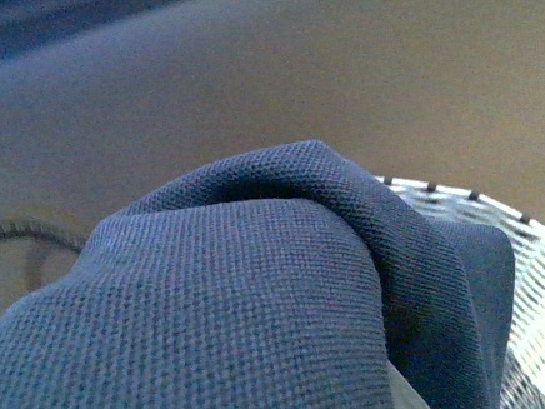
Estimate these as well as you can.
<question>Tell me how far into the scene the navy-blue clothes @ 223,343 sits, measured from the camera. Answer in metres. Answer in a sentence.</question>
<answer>The z-distance from the camera to the navy-blue clothes @ 223,343 is 0.060 metres.</answer>
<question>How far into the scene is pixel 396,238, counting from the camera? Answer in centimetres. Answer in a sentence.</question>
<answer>Pixel 396,238 is at a depth of 8.7 centimetres.</answer>
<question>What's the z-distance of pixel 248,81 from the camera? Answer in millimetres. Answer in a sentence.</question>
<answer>The distance between the lens and pixel 248,81 is 336 millimetres.</answer>
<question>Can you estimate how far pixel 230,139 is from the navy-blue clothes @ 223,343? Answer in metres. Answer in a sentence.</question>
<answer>In the real scene, the navy-blue clothes @ 223,343 and pixel 230,139 are separated by 0.312 metres, point to point.</answer>
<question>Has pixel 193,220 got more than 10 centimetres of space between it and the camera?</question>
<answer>no</answer>
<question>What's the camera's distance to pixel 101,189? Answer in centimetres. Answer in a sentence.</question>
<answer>Pixel 101,189 appears at a camera distance of 36.1 centimetres.</answer>
